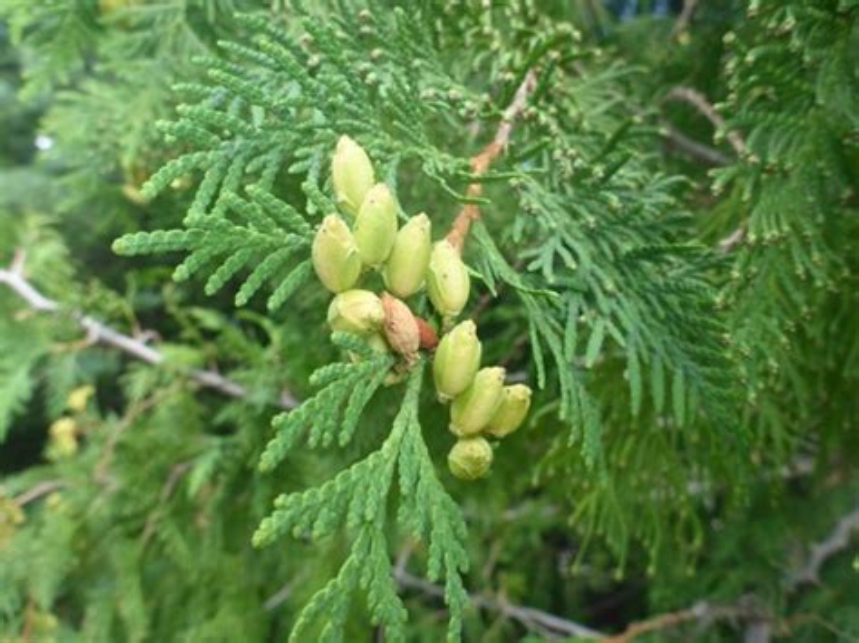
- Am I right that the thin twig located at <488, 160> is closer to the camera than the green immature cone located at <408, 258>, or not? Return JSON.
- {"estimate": false}
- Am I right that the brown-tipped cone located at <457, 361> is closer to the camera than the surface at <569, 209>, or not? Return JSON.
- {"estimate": true}
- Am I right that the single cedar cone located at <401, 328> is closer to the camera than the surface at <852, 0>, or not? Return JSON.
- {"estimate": true}
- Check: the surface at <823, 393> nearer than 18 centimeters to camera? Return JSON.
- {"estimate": false}
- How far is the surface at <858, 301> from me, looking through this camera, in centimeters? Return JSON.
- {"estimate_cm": 21.7}
